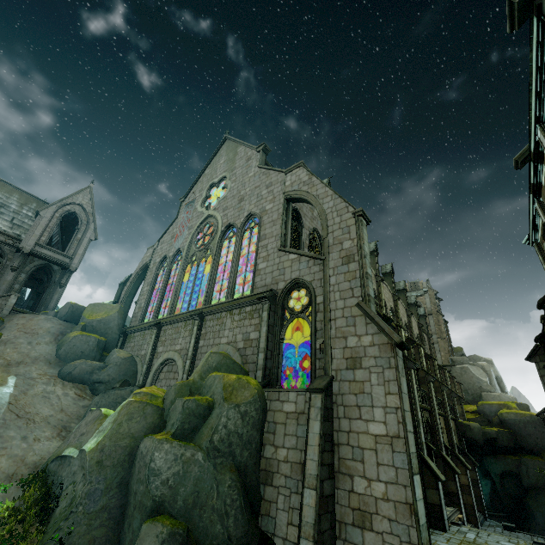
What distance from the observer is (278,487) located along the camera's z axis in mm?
9680

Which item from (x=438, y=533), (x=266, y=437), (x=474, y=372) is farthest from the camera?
(x=474, y=372)

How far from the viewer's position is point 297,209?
1992cm

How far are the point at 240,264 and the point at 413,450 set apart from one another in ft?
44.8

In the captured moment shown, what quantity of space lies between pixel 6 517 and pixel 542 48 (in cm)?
2154

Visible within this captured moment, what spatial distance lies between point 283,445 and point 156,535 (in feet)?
15.5

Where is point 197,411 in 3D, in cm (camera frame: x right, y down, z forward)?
(-272, 502, 994)

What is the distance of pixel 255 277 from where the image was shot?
16.6m

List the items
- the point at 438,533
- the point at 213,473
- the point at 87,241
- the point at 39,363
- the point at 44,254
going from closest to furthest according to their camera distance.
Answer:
the point at 213,473 → the point at 438,533 → the point at 39,363 → the point at 44,254 → the point at 87,241

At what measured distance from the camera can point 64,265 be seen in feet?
87.6

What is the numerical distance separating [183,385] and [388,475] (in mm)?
8344

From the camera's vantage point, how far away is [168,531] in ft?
23.3

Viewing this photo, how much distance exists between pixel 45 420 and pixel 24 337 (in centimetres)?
847

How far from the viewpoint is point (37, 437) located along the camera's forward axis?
1208 cm

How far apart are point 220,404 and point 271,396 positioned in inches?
102

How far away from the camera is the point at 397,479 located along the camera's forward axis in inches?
327

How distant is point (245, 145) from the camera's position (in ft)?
82.3

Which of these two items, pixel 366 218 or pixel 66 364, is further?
pixel 66 364

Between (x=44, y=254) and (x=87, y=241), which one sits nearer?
(x=44, y=254)

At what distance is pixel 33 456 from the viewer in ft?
36.6

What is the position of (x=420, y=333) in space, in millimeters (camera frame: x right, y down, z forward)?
(22899, 9447, 42517)

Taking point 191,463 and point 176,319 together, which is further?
point 176,319

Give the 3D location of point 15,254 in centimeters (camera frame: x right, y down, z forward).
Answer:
(-2318, -161, 2470)
